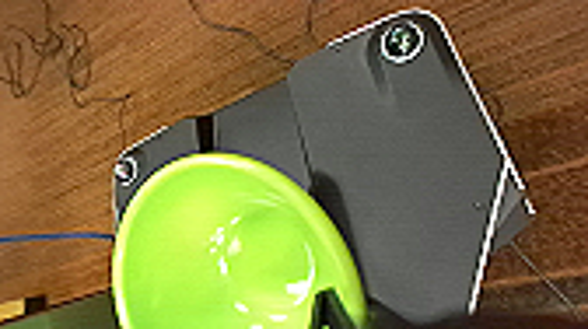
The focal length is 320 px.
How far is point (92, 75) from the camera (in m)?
1.091
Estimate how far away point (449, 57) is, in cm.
40.6
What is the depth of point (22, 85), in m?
1.265
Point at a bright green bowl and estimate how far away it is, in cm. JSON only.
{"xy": [232, 250], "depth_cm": 15.9}
